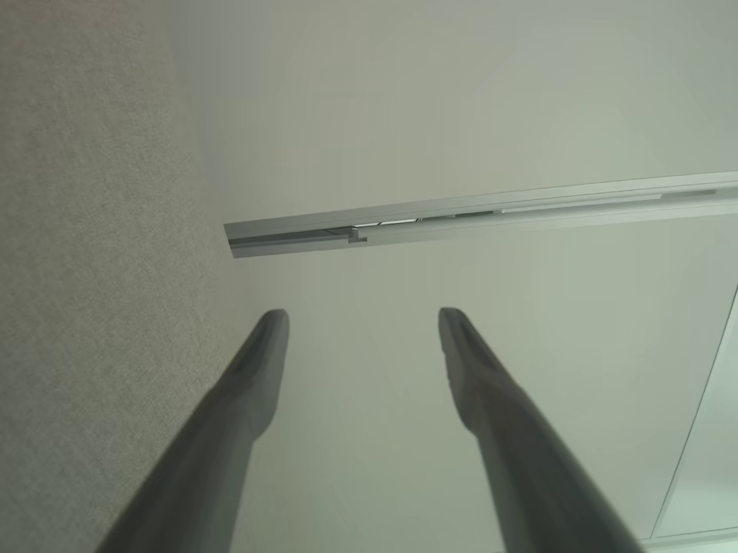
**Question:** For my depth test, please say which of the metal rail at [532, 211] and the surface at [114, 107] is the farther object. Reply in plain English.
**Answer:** I'd go with the metal rail at [532, 211].

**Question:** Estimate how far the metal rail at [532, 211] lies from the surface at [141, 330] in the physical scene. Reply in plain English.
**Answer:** 0.654m

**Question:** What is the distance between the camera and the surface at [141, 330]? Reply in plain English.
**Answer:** 0.213m, roughly.

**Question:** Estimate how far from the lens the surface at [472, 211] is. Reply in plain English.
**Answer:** I'd say 0.683m.

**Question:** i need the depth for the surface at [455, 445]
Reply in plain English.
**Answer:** Looks like 0.908m.

